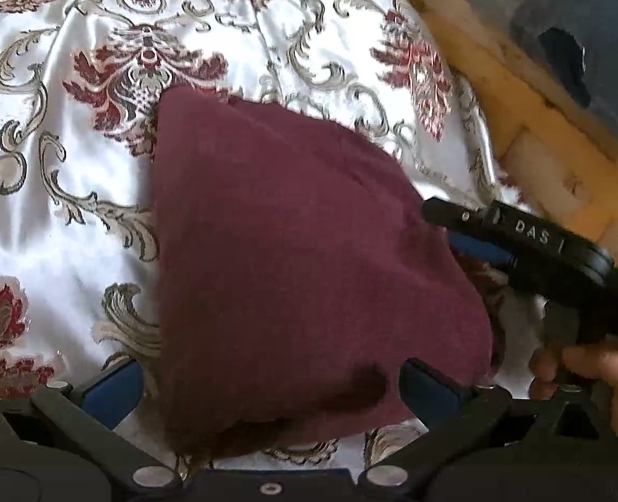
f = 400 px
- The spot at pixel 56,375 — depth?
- That's 5.6 inches.
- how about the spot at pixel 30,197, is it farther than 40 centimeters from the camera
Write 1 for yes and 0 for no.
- 0
